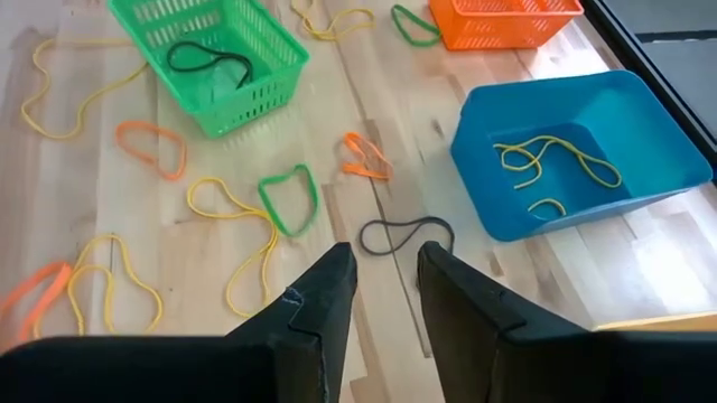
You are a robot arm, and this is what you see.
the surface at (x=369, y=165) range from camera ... 334 millimetres
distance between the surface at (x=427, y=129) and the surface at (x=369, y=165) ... 76 millimetres
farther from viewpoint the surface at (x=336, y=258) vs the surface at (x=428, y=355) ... the surface at (x=428, y=355)
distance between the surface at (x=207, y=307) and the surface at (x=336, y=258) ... 207 millimetres
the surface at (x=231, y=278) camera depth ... 273 millimetres
